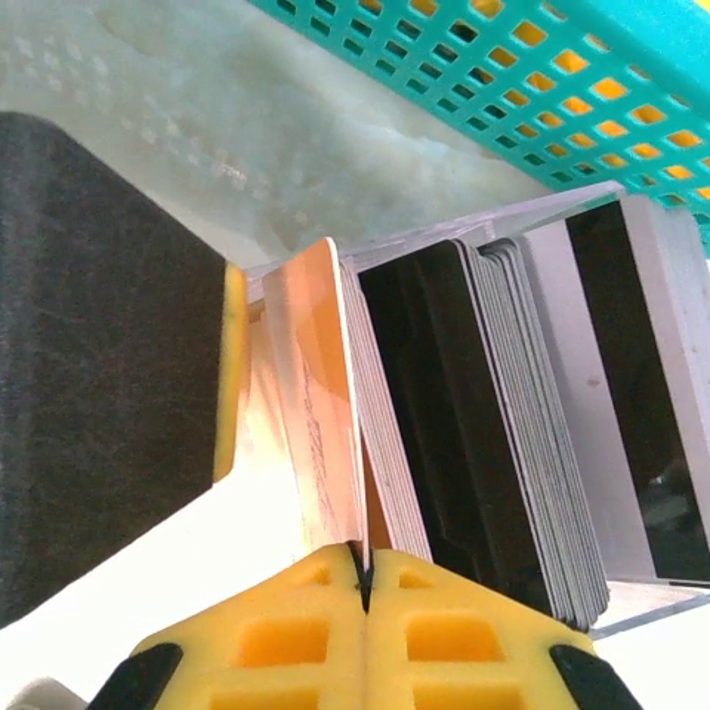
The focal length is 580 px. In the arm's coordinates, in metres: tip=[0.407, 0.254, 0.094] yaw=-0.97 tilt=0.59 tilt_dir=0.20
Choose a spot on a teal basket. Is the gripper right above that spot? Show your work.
Teal basket: pixel (613, 89)
Going straight down, the gripper lands at: (295, 504)
Error right in the image ≈ 0.059 m
Error up in the image ≈ 0.097 m
Image right, in the arm's axes = (cos(yaw), sin(yaw)) = (cos(-0.97), sin(-0.97)) = (0.565, -0.825)
Image up, in the arm's axes = (-sin(yaw), cos(yaw)) = (0.825, 0.565)
Move = error right · image right + error up · image up = 0.059 · (0.565, -0.825) + 0.097 · (0.825, 0.565) = (0.113, 0.006) m
Goal = tip + move = (0.407, 0.254) + (0.113, 0.006) = (0.520, 0.260) m
Length of the move = √(0.113² + 0.006²) = 0.113 m
Lined up (within 0.02 m)? 0.113 ≥ 0.02, so no
